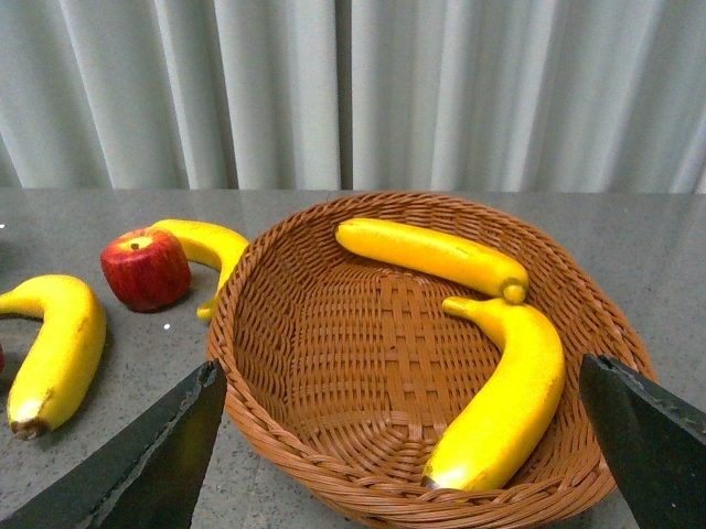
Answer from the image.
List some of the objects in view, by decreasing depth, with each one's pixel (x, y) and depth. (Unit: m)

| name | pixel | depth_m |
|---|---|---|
| white curtain | [440, 95] | 0.597 |
| yellow banana | [217, 247] | 0.423 |
| red apple | [148, 269] | 0.368 |
| yellow banana | [488, 270] | 0.359 |
| brown wicker basket | [344, 370] | 0.308 |
| yellow banana | [56, 374] | 0.276 |
| yellow banana | [501, 425] | 0.225 |

